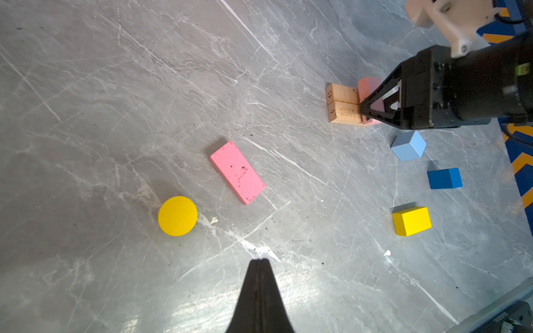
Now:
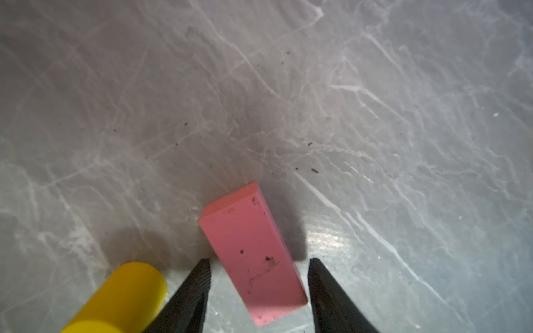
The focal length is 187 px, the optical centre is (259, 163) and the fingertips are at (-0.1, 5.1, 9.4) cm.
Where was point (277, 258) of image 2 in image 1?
[247, 166]
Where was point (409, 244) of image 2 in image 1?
[300, 160]
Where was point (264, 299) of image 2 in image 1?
[246, 188]
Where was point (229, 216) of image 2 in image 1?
[223, 151]
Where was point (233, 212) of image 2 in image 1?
[224, 149]
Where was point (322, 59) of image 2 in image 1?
[241, 95]
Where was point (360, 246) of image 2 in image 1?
[281, 165]
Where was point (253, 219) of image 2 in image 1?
[232, 150]
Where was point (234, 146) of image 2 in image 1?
[216, 130]
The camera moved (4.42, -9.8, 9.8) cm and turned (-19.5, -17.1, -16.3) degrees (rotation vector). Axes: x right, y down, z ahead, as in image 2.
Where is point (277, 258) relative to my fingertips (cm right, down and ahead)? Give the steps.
Match in image 1: (247, 166)
Lens distortion: small
Corrected for the turn = (247, 166) rotated by (19.5, 17.1, 16.3) degrees = (314, 104)
Shift in y = 104 - 258 = -154 px
Pixels from centre = 104 - 163 = -59 px
Depth = (focal length * move down - pixels from centre * move ahead) / shift = (187 * (-9.8) - (-59) * 9.8) / (-154) = (-1832.6 - (-578.2)) / (-154) = -1254.4 / (-154) = 8.1 cm
Right of the camera: about 0.8 cm
Down from the camera: about 3.9 cm
From the fingertips = (right, down, depth) - fingertips = (0.8, 3.9, 8.1) - (-0.1, 5.1, 9.4) = (0.9, -1.2, -1.3) cm
Between the fingers? maybe
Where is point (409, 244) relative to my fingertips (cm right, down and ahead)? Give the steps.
Match in image 1: (300, 160)
Lens distortion: small
Corrected for the turn = (300, 160) rotated by (19.5, 17.1, 16.3) degrees = (378, 113)
Shift in y = 113 - 244 = -131 px
Pixels from centre = 113 - 163 = -50 px
Depth = (focal length * move down - pixels from centre * move ahead) / shift = (187 * (-9.8) - (-50) * 9.8) / (-131) = (-1832.6 - (-490)) / (-131) = -1342.6 / (-131) = 10.2 cm
Right of the camera: about 8.2 cm
Down from the camera: about 4.2 cm
From the fingertips = (right, down, depth) - fingertips = (8.2, 4.2, 10.2) - (-0.1, 5.1, 9.4) = (8.3, -0.9, 0.8) cm
Between the fingers? no
